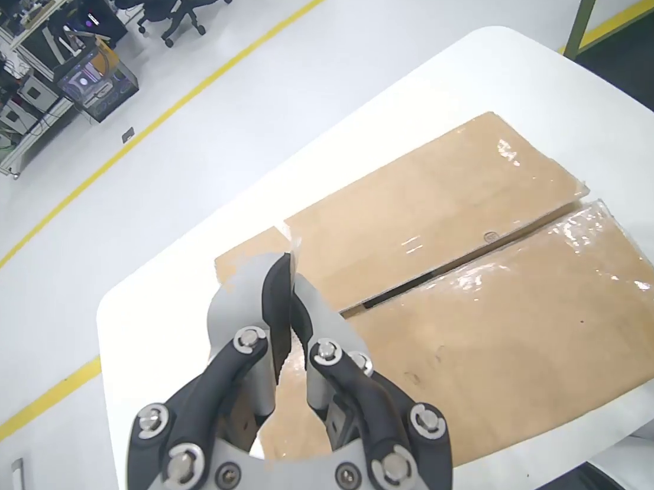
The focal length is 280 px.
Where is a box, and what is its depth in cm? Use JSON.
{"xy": [456, 295], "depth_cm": 21.4}
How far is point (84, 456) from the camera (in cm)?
124.2
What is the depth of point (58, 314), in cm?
167.0
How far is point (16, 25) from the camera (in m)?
1.940
